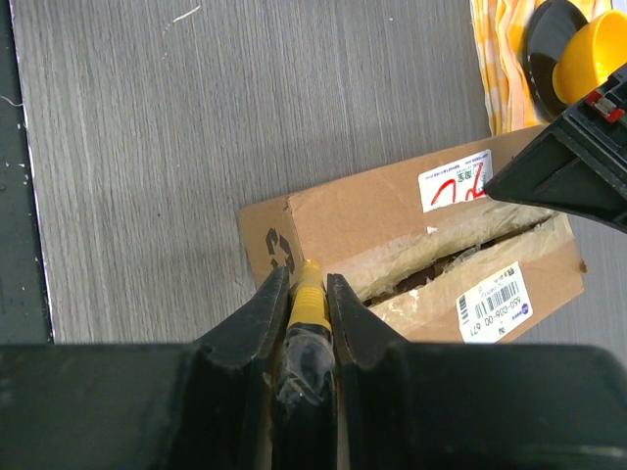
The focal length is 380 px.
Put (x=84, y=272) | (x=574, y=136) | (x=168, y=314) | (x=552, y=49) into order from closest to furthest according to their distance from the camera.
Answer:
(x=574, y=136) → (x=84, y=272) → (x=168, y=314) → (x=552, y=49)

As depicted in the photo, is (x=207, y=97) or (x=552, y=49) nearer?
(x=207, y=97)

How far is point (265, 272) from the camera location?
0.843 ft

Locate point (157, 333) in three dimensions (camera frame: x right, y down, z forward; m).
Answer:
(-0.105, 0.066, 0.254)

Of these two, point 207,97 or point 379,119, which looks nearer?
point 207,97

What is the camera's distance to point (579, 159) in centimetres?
21.4

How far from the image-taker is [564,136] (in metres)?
0.204

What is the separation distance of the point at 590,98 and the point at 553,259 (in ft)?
0.458

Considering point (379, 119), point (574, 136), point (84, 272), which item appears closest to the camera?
point (574, 136)

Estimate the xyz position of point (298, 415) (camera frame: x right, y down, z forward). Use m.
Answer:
(-0.003, 0.034, 0.072)

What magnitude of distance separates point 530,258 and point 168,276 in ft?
0.873

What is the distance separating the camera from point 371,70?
1.115 feet

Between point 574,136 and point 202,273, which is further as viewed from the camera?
point 202,273

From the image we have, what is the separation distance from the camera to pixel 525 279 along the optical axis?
288 millimetres

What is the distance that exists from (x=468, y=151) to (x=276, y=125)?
0.142m

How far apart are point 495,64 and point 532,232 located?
0.692 ft

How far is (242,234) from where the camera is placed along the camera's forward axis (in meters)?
0.282

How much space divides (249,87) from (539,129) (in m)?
0.233

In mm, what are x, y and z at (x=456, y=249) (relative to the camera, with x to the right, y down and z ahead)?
(96, 10, 261)

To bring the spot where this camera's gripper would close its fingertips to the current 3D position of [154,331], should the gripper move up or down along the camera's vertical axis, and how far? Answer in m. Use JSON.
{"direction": "down", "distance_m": 0.046}

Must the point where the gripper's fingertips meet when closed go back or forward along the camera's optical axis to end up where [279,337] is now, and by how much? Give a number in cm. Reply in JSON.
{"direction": "back", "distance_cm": 6.1}

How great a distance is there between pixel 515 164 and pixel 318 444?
0.229m

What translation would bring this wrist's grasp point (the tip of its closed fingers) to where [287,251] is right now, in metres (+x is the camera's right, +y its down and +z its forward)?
(-0.012, -0.009, 0.064)

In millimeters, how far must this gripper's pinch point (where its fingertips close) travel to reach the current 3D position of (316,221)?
62

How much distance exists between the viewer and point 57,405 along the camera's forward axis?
0.101 feet

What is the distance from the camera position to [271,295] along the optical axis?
0.366 ft

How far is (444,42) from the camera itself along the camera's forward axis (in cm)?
38.2
